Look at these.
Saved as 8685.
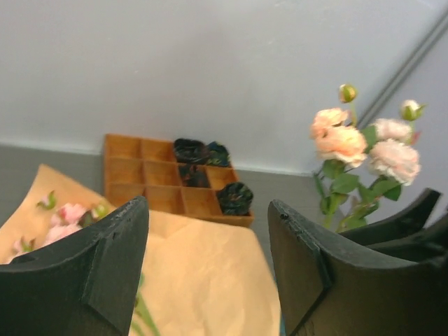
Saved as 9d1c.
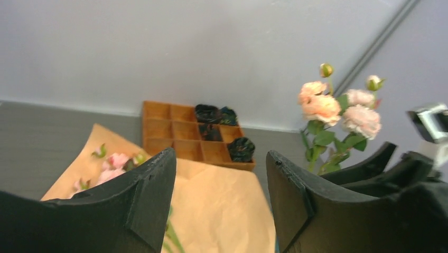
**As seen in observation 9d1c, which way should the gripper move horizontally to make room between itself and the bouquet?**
left

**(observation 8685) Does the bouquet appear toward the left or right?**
right

